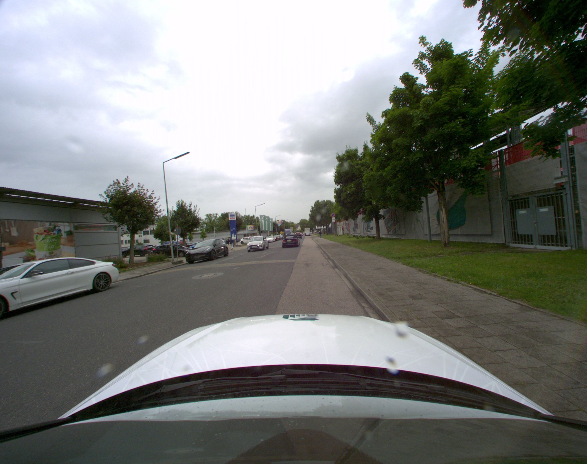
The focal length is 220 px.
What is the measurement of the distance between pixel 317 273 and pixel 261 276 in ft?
6.65

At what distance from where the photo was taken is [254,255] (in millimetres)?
16037

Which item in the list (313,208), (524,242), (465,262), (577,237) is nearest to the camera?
(465,262)

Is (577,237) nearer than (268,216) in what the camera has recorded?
Yes

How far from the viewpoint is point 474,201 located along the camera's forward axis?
36.8ft

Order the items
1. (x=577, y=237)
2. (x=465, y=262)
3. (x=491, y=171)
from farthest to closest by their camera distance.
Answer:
(x=491, y=171)
(x=577, y=237)
(x=465, y=262)

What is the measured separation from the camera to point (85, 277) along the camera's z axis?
23.9 feet

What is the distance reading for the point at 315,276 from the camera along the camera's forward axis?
751cm

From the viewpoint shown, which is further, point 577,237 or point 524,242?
point 524,242

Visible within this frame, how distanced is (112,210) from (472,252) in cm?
2136

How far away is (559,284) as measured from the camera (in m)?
3.97

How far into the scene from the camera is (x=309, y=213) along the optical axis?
220 feet

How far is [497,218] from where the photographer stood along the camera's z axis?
9.92 m

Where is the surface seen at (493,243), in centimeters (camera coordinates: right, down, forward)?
(897, 57, 1007)

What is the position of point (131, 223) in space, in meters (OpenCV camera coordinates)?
(-12.40, -0.50, 16.37)

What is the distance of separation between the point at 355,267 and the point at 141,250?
33.7 m

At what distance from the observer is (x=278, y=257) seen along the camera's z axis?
13677 millimetres

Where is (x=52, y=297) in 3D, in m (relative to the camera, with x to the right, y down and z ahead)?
(-7.07, 1.90, 6.34)

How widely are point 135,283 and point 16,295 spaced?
130 inches

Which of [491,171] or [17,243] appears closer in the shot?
[491,171]

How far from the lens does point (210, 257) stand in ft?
50.9

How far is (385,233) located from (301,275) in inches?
757

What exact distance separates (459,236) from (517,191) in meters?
4.08
